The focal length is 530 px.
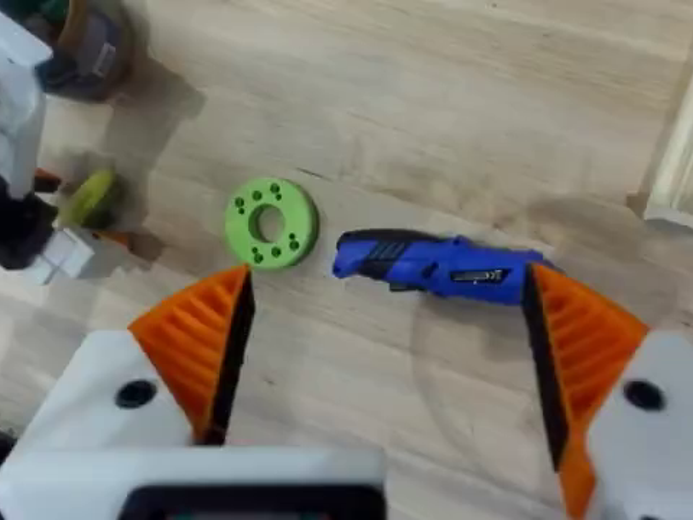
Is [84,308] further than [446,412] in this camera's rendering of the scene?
Yes

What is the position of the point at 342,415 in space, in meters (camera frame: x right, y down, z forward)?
(-0.003, 0.151, 0.518)

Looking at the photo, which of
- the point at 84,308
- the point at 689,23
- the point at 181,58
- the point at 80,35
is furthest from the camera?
the point at 84,308

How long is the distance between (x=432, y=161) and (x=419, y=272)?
110 millimetres

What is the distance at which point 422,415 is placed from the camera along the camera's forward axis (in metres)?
0.498

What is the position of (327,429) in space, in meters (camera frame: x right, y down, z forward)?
(-0.019, 0.167, 0.523)

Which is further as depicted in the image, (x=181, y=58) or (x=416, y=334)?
(x=181, y=58)

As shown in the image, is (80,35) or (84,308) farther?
(84,308)

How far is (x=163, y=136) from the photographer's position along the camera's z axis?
559 millimetres

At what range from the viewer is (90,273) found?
497 millimetres

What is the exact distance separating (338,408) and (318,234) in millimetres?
170

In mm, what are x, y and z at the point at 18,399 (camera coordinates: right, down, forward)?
(-367, 156, 616)

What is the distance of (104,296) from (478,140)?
16.58 inches

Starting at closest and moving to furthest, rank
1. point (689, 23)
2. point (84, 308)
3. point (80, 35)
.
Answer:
point (689, 23), point (80, 35), point (84, 308)

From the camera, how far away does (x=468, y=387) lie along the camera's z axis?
486 millimetres

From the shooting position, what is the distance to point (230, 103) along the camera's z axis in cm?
53.9

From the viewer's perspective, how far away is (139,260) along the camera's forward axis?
57.1 cm

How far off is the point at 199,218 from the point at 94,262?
10.8 cm

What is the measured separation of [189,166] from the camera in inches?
21.76

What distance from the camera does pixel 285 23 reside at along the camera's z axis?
522mm

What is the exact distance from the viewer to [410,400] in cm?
50.0

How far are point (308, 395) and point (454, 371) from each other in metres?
0.146

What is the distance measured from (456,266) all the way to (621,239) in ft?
0.486
